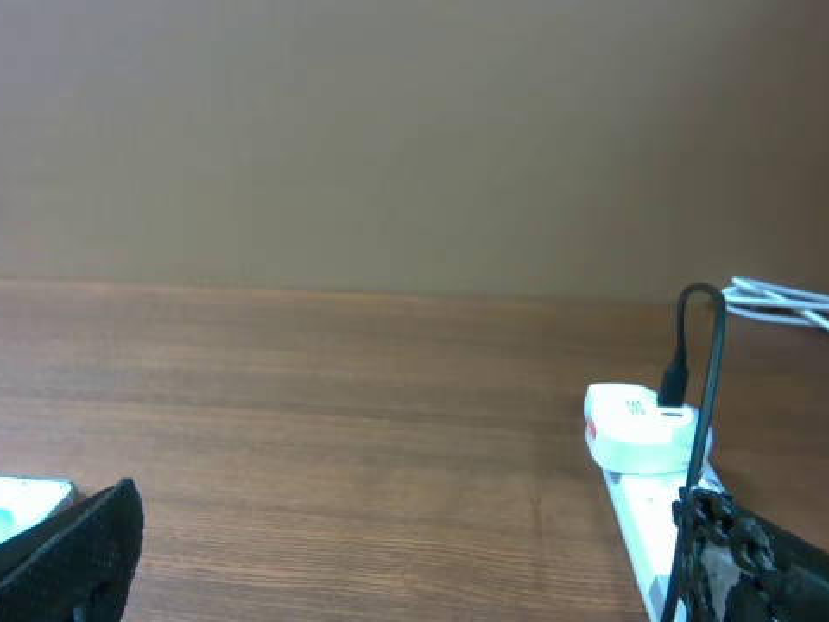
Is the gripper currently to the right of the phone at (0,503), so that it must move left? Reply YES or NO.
YES

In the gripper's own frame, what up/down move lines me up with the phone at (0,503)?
down by 17.4 cm

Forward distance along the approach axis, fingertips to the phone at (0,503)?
18.2 cm

